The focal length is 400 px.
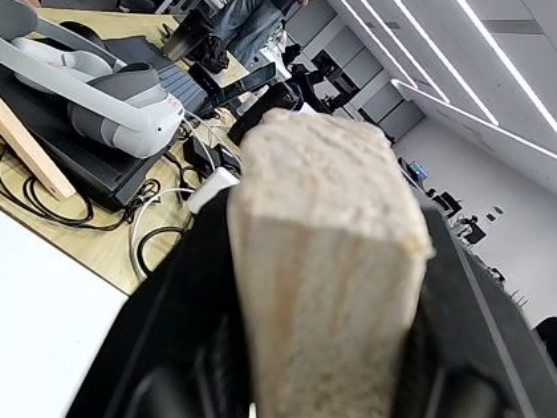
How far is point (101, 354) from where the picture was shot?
59 millimetres

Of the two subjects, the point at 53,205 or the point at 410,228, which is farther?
the point at 53,205

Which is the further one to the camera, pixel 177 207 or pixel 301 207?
pixel 177 207

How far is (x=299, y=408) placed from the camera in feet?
0.223

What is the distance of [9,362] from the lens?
319 mm

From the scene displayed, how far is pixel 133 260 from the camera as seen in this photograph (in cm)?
49.2

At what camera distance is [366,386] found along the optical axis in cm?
6.4

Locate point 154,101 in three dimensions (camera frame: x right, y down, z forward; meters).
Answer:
(-0.164, -0.144, 0.548)

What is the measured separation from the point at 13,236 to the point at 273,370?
16.01 inches

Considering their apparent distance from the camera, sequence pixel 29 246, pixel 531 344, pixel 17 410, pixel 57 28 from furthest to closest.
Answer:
pixel 57 28
pixel 29 246
pixel 17 410
pixel 531 344

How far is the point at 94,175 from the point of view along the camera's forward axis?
50.7cm

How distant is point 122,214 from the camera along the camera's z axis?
1.752 feet

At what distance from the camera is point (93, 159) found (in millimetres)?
526

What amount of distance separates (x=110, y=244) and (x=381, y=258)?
1.567 feet

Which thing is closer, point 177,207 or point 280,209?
point 280,209

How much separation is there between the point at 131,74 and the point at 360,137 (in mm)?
529

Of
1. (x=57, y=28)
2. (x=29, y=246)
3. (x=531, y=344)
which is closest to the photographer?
(x=531, y=344)

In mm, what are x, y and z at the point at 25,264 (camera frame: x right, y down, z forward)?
(-219, 47, 385)

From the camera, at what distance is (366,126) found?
74 mm

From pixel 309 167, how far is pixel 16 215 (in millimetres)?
441

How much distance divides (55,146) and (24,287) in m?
0.190

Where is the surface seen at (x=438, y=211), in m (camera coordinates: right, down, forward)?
(0.028, 0.000, 0.068)

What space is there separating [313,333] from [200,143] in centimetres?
81.4
